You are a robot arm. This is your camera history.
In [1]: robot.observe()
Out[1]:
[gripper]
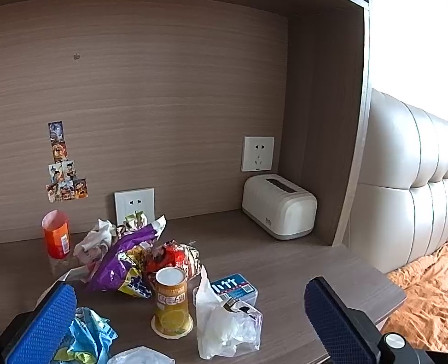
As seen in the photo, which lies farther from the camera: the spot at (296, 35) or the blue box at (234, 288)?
the spot at (296, 35)
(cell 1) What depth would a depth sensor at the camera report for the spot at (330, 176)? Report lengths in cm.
approx. 56.7 cm
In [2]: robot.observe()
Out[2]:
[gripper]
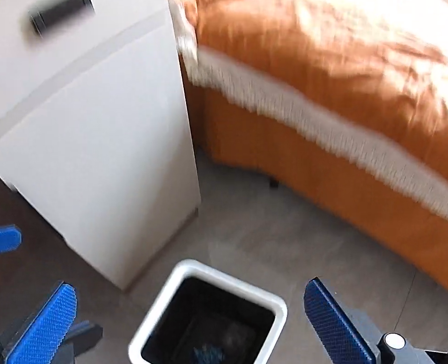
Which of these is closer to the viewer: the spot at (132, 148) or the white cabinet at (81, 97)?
the white cabinet at (81, 97)
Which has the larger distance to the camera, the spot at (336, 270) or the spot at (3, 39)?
the spot at (336, 270)
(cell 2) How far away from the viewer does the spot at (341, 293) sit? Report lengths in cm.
approx. 71.1 cm
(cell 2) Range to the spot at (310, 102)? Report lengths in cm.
approx. 51.4 cm
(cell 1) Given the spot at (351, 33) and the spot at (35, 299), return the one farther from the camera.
the spot at (351, 33)
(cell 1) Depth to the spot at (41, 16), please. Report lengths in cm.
approx. 37.0 cm
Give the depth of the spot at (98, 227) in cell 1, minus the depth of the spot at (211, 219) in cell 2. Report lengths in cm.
-40.2 cm
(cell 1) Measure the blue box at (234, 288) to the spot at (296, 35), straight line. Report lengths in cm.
approx. 56.2 cm
